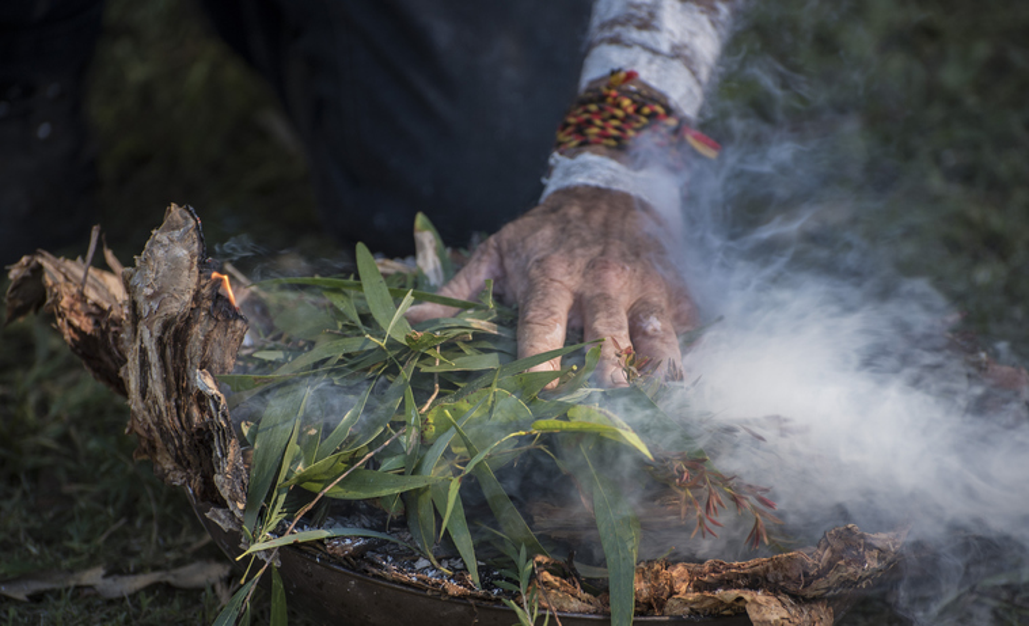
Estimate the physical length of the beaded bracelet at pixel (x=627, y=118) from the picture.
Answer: 8.0 centimetres.
